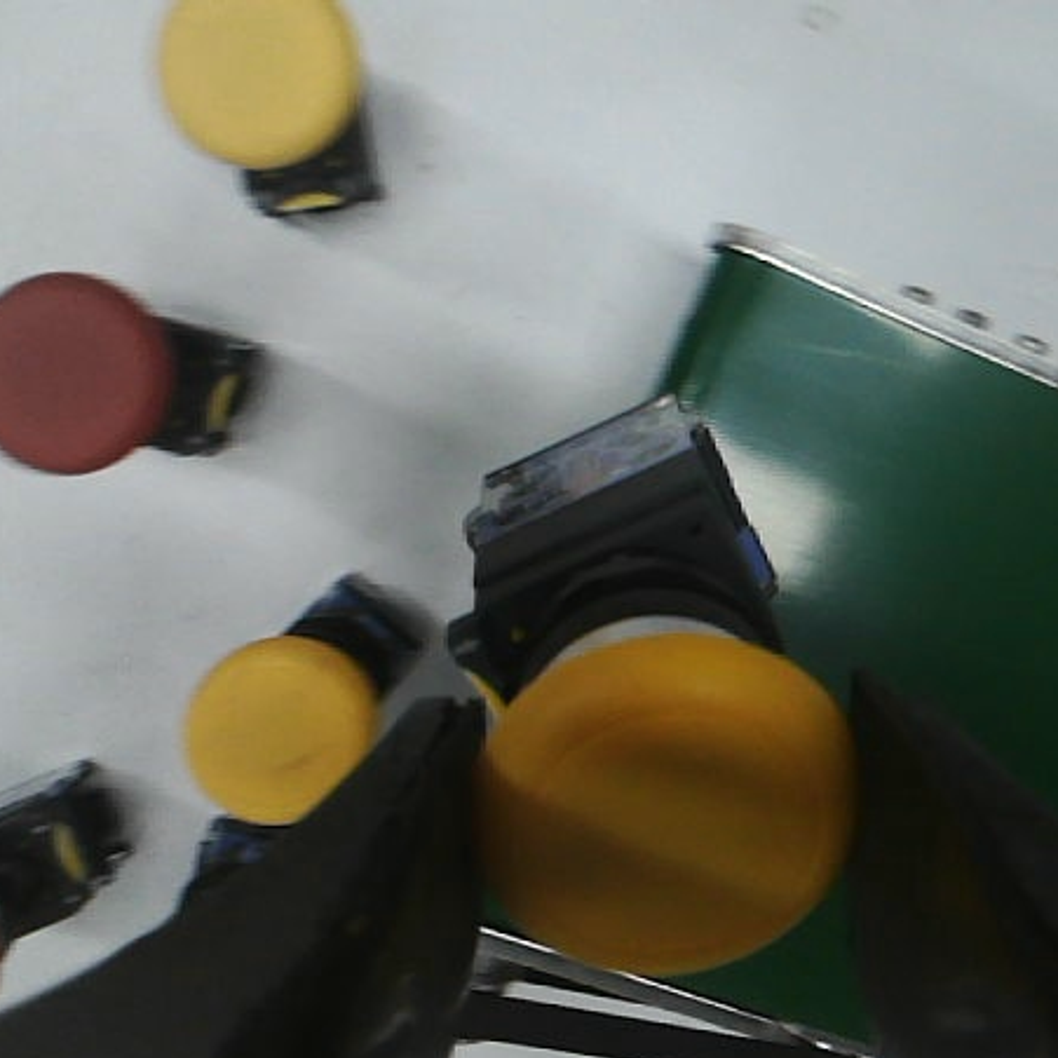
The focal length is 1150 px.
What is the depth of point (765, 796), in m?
0.111
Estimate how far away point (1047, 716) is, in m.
0.254
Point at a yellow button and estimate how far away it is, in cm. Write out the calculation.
Pixel: (261, 76)
Edge pixels: (163, 84), (360, 84)
Size in the image = 360 - 163 = 197 px
Real size ~ 3.6 cm
Distance from the camera = focal length * real size / size in the image = 1150 * 3.6 / 197 = 21.0 cm
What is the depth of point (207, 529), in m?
0.299
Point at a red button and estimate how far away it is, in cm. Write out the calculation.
Pixel: (66, 357)
Edge pixels: (25, 460), (111, 287)
Size in the image = sqrt((111 - 25)**2 + (460 - 287)**2) = 193 px
Real size ~ 3.7 cm
Distance from the camera = focal length * real size / size in the image = 1150 * 3.7 / 193 = 22.0 cm
